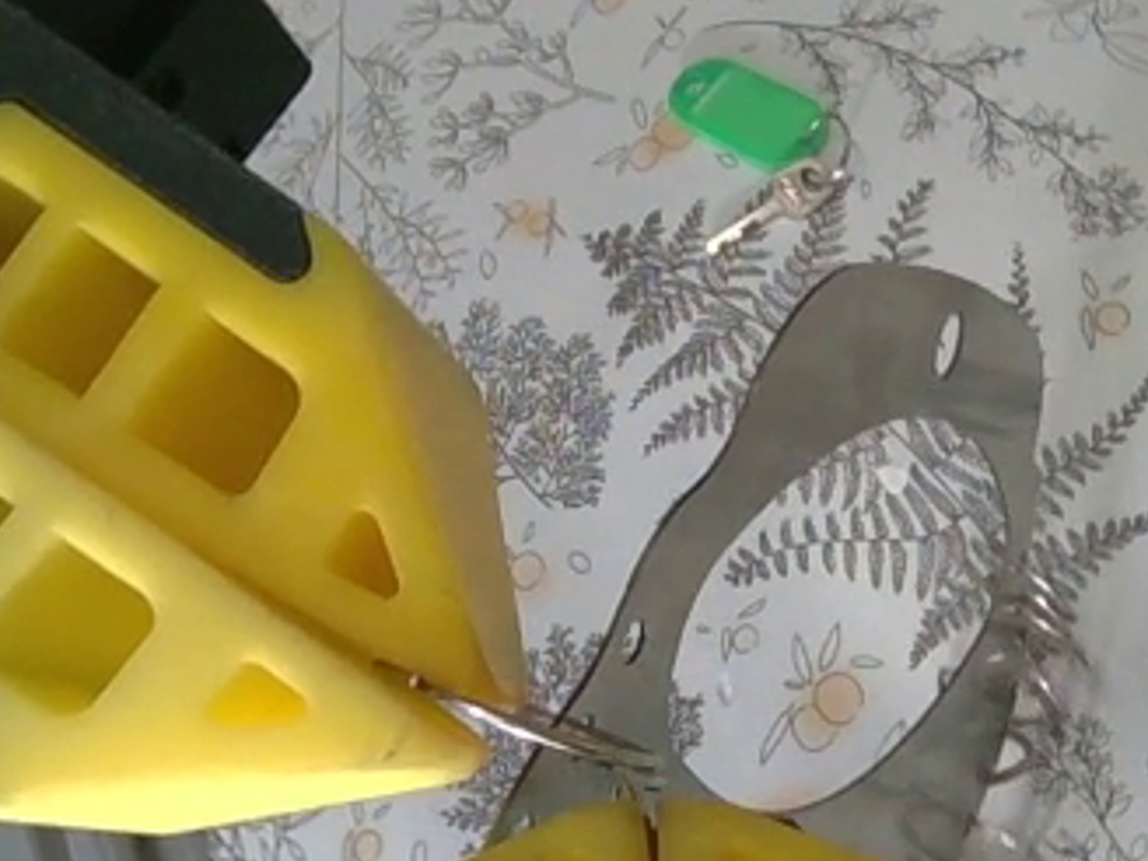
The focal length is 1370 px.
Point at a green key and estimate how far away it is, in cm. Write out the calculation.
Pixel: (754, 117)
Edges: (729, 151), (769, 73)
Size in pixels = sqrt((769 - 729)**2 + (151 - 73)**2) = 88 px
True size ~ 2.4 cm
Depth = focal length * true size / size in pixels = 1370 * 2.4 / 88 = 37.4 cm
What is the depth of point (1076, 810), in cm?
25.6
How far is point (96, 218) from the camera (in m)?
0.101
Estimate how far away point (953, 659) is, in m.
0.277
